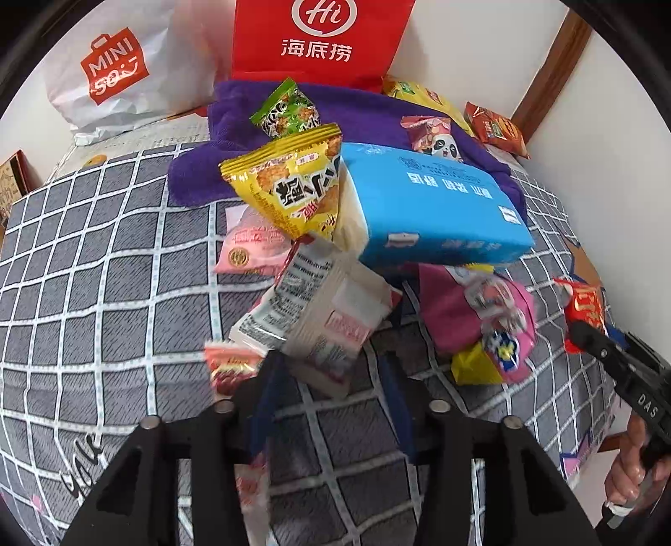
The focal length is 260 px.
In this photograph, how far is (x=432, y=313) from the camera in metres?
0.127

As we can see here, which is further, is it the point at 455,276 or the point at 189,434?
the point at 455,276

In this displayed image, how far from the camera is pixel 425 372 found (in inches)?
5.75

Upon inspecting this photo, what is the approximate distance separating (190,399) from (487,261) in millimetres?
210

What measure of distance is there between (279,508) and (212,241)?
0.163 m

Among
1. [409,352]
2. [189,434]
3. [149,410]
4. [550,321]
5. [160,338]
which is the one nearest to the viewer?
[189,434]

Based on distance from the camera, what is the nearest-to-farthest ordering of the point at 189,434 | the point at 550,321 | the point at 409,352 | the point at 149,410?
the point at 189,434
the point at 149,410
the point at 409,352
the point at 550,321

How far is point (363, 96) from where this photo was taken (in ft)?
0.941

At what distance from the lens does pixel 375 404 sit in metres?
0.129

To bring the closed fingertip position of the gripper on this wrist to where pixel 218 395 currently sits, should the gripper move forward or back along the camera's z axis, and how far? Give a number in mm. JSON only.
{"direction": "back", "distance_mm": 22}

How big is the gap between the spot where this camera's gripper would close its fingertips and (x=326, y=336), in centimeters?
1.8

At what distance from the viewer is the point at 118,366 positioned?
0.106 meters

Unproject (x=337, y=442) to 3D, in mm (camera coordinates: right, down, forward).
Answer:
(3, 75, 113)

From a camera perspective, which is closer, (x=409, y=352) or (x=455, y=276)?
(x=455, y=276)

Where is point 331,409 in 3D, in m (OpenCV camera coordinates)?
(0.000, 0.060, 0.123)

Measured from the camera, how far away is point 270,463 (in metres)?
0.102

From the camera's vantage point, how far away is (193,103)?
247mm

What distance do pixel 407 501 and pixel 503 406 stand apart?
3.49 inches

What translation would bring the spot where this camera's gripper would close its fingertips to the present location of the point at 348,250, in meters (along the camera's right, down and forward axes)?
(0.010, -0.058, 0.012)

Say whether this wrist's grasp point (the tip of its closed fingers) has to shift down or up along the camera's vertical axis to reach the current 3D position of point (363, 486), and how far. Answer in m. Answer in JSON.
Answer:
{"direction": "down", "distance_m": 0.064}

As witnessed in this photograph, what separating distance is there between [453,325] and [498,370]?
35mm

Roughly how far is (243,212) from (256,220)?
0.022 meters

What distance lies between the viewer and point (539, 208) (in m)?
0.314

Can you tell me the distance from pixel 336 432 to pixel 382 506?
53mm

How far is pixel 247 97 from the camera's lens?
235 mm

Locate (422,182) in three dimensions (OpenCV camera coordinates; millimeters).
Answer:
(56, -67, 141)

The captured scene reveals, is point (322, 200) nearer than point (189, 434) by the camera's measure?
No
